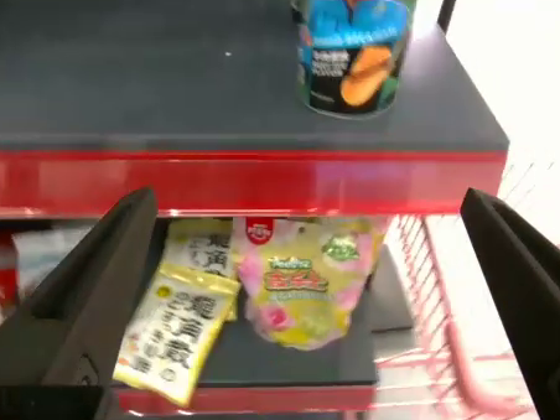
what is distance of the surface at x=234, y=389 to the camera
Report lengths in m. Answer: 0.537 metres
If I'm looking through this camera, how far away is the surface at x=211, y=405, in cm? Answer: 55.1 centimetres
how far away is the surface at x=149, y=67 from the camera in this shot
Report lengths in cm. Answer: 29.8 centimetres
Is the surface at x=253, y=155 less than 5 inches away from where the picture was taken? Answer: No
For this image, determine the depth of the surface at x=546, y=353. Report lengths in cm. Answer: 8.4 centimetres
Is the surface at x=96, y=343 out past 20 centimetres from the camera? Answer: No
